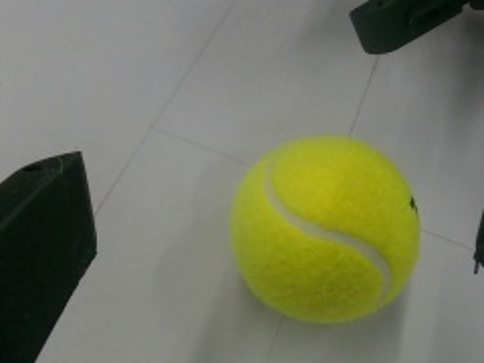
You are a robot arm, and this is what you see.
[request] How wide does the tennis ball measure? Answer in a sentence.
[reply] The tennis ball measures 6.1 cm across.
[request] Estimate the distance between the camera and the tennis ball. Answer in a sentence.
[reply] From the viewpoint of this photo, the tennis ball is 13.0 cm away.
